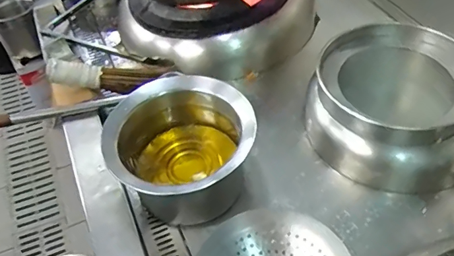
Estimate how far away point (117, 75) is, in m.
0.980
